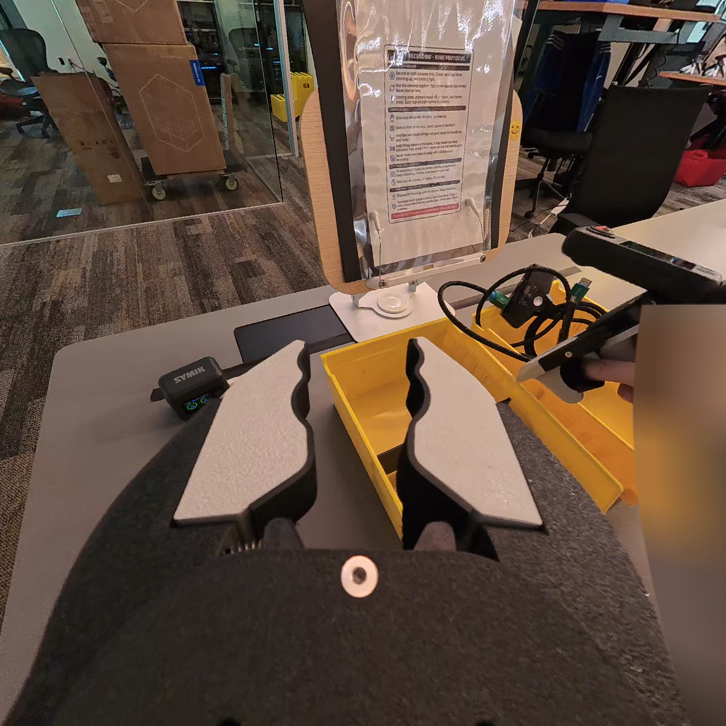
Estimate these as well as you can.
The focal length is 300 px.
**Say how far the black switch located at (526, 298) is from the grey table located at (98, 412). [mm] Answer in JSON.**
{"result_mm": 649}

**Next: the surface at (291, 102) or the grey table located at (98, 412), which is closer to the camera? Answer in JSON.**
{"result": "grey table located at (98, 412)"}

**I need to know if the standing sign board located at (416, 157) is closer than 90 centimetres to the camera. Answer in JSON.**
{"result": true}

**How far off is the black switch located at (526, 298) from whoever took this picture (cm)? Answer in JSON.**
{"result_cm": 47.0}

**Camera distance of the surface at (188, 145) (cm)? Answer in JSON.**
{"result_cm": 234.1}

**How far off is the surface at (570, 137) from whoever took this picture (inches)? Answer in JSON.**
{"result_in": 94.3}

